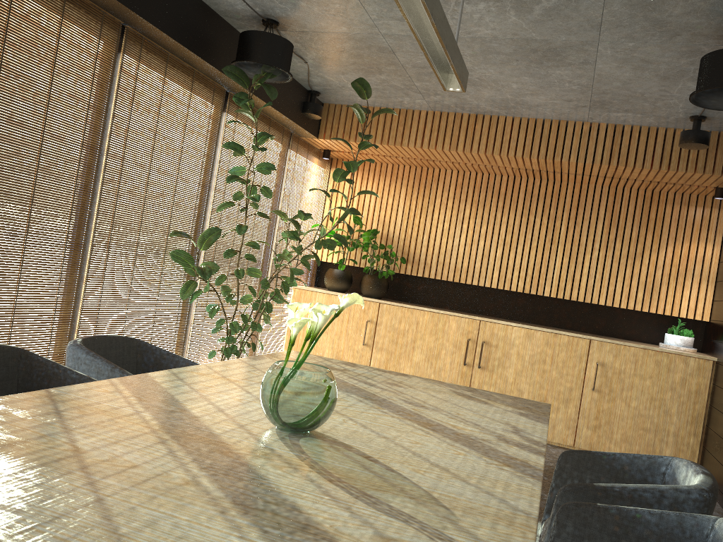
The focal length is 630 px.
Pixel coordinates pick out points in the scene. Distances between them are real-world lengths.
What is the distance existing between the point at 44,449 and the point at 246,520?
663mm

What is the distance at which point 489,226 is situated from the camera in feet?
26.0

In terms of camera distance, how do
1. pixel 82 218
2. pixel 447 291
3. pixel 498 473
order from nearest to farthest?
pixel 498 473, pixel 82 218, pixel 447 291

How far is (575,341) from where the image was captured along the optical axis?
6.96m

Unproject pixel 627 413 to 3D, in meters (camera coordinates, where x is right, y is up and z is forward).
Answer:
(2.87, -1.54, 6.76)

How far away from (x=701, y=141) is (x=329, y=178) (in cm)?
461

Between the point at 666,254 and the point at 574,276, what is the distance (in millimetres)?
1066

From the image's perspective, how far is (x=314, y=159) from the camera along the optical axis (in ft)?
26.5

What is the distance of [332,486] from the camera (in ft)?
5.93

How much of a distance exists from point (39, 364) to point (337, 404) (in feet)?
4.86

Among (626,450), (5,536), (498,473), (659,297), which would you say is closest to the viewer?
(5,536)

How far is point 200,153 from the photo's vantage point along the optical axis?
19.5 ft

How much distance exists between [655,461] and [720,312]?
443 cm

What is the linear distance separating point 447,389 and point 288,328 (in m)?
4.41

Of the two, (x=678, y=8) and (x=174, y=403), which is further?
(x=678, y=8)

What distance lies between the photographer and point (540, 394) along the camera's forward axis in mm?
7049

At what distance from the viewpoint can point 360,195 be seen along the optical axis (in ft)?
27.8

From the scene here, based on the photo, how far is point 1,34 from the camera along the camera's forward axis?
11.9 feet

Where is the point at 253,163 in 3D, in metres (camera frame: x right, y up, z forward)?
(-1.04, 1.04, 6.03)

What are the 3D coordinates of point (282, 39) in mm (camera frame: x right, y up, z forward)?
(-633, 1859, 5033)

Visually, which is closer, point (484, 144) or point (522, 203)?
point (484, 144)

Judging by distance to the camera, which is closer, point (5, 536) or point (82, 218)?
point (5, 536)

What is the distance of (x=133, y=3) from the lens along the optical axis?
4.26 m
